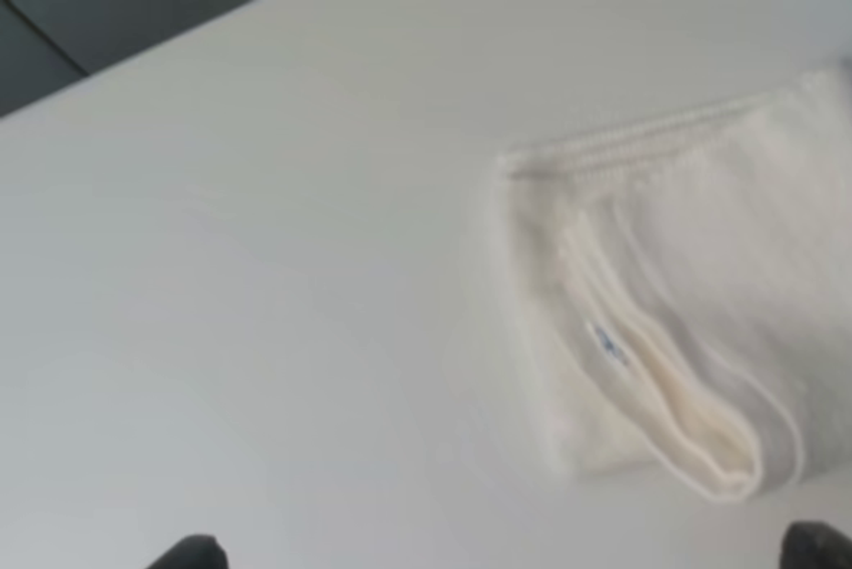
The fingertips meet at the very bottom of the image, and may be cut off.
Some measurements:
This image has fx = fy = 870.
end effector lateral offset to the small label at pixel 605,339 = 6.4 centimeters to the right
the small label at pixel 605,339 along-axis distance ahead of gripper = 28.6 centimeters
